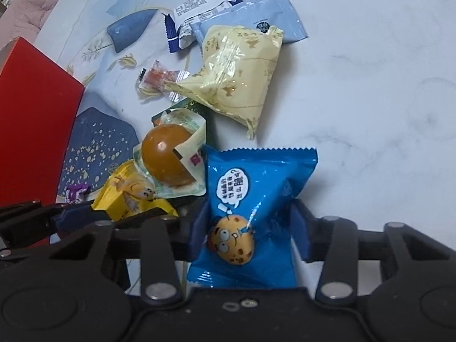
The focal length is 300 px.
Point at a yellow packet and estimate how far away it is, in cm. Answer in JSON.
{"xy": [239, 57], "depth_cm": 18.6}
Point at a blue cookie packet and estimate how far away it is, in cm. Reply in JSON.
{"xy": [253, 185], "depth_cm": 13.7}
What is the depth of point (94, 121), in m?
0.282
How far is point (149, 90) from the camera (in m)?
0.266
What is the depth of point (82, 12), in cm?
44.0
